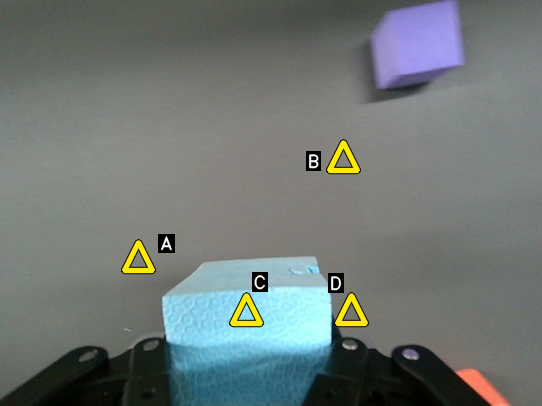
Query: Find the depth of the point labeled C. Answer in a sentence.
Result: The depth is 11.3 cm.
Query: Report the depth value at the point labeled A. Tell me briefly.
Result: Roughly 39.7 cm from the viewpoint.
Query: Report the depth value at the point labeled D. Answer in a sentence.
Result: It's roughly 39.8 cm from the lens.
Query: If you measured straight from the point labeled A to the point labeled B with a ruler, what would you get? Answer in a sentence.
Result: They're about 27.3 cm apart.
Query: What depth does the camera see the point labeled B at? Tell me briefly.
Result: 37.8 cm.
